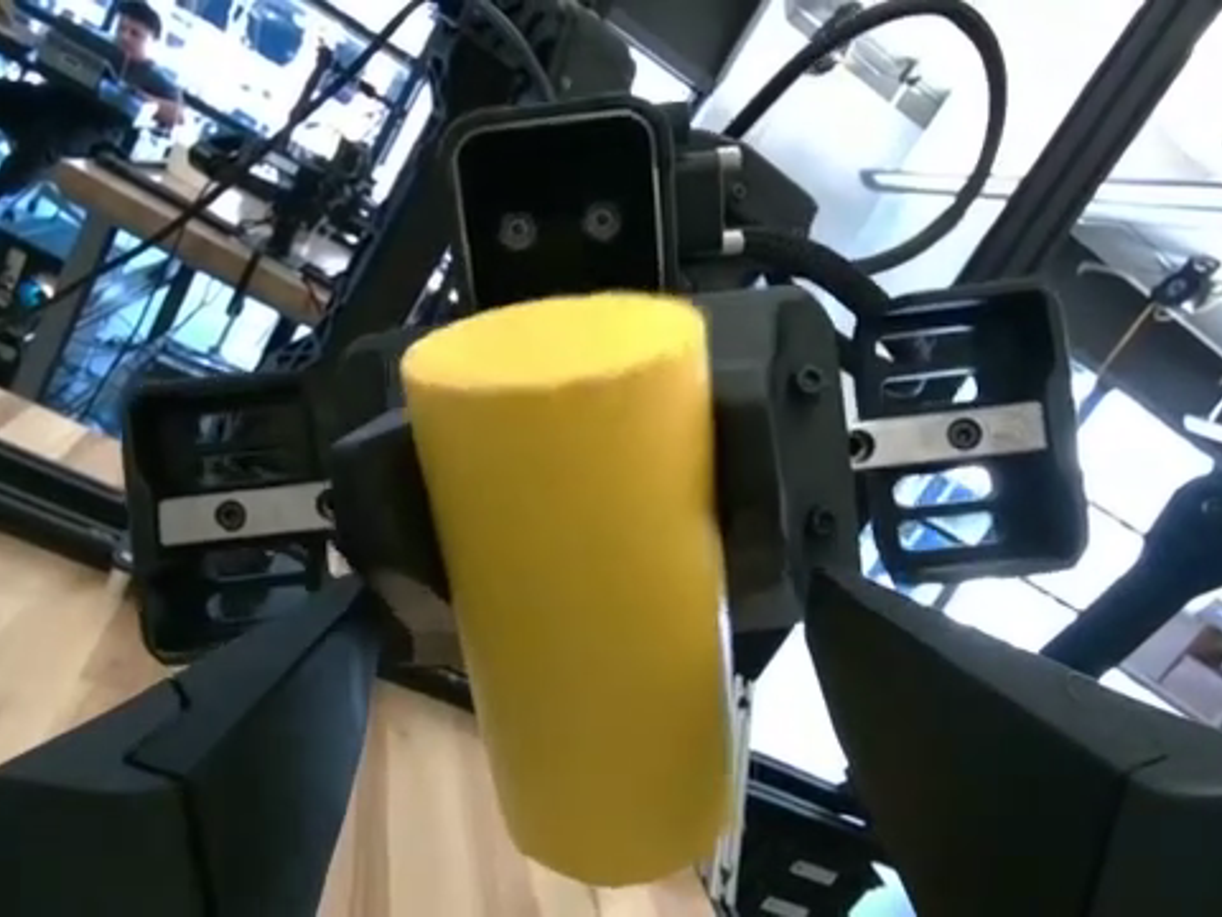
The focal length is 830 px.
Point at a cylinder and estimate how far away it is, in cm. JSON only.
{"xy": [574, 587], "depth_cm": 7.7}
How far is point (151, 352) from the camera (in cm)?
260.2
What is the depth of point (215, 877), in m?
0.063
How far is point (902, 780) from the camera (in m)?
0.084
